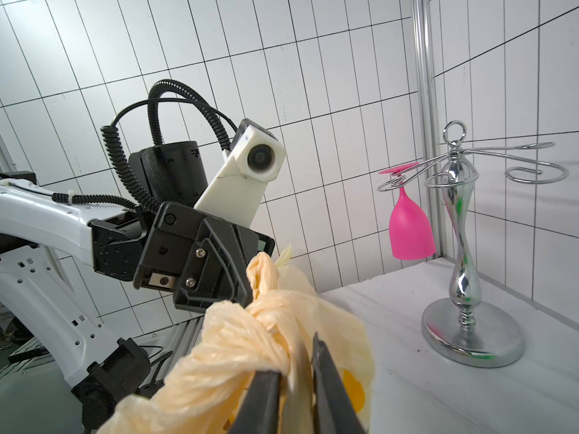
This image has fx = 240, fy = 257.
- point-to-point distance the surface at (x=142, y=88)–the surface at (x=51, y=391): 27.2 inches
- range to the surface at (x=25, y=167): 23.0 inches
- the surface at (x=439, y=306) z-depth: 19.1 inches
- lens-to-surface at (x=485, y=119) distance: 19.5 inches
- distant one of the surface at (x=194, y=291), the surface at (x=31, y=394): the surface at (x=31, y=394)
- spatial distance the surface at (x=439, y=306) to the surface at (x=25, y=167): 38.2 inches
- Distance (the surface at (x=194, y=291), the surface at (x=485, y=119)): 24.6 inches
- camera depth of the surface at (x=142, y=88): 22.5 inches
